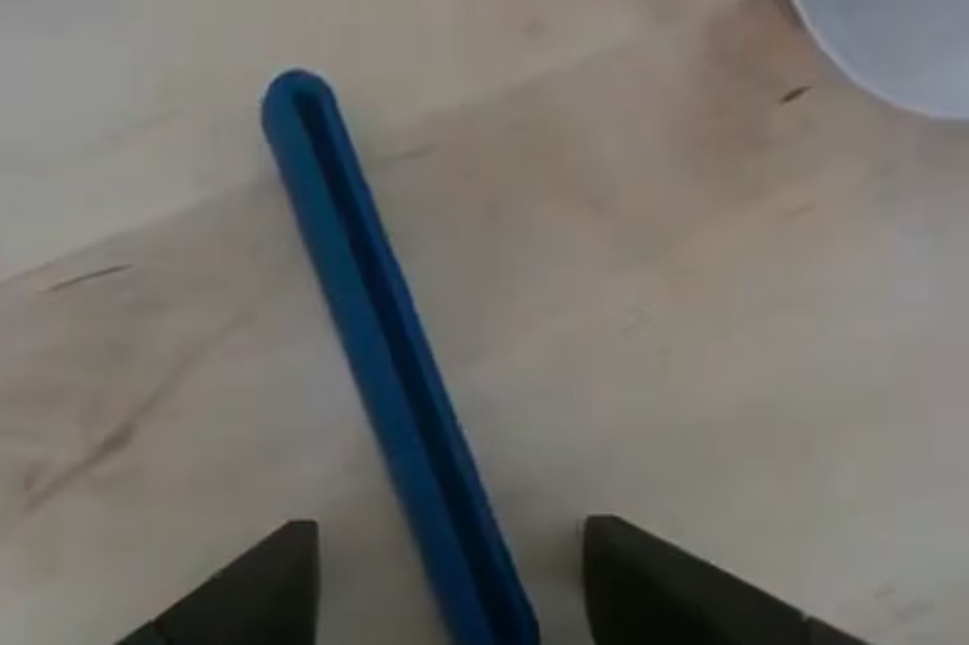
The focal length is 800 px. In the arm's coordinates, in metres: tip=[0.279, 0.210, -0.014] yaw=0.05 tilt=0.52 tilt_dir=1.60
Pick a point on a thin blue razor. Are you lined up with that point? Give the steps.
Thin blue razor: pixel (379, 352)
Where the gripper would land: (460, 538)
Error right in the picture ≈ -0.011 m
Error up in the picture ≈ 0.026 m
Picture right, in the arm's axes = (cos(yaw), sin(yaw)) = (cos(0.05), sin(0.05)) = (0.999, 0.050)
Picture up, in the arm's axes = (-sin(yaw), cos(yaw)) = (-0.050, 0.999)
Move = error right × picture right + error up × picture up = -0.011 × (0.999, 0.050) + 0.026 × (-0.050, 0.999) = (-0.012, 0.025) m
Target = tip + move = (0.279, 0.210) + (-0.012, 0.025) = (0.267, 0.235) m
Distance to move = √((-0.012)² + 0.025²) = 0.028 m
Lined up (within 0.02 m)? 0.028 ≥ 0.02, so no
